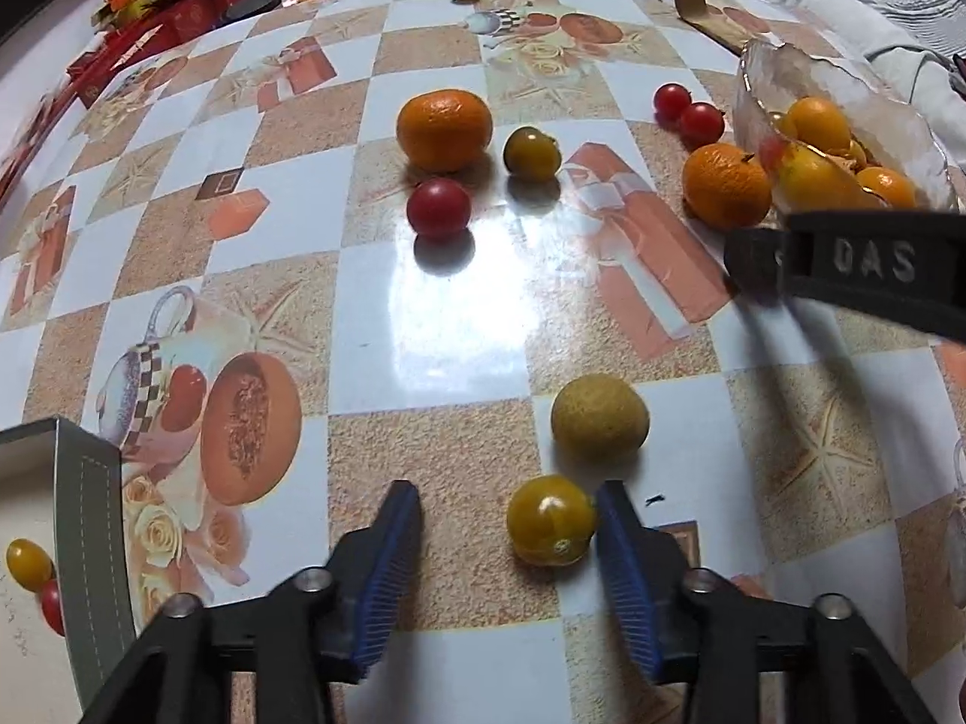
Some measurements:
To push the dark tomato at column 671, row 98 off the farther of the photo's left and right edges, which side of it do I poke, left or right? Answer: Right.
In the camera's view, should the gripper head left or right to get from the dark tomato at column 671, row 98 to the red tomato at column 437, row 206? Answer: Left.
If your gaze crosses the photo side to side and lands on the red tomato at column 437, row 206 earlier than the tan round fruit at column 600, row 420, which edge is it heading toward, right or left? Answer: Right.
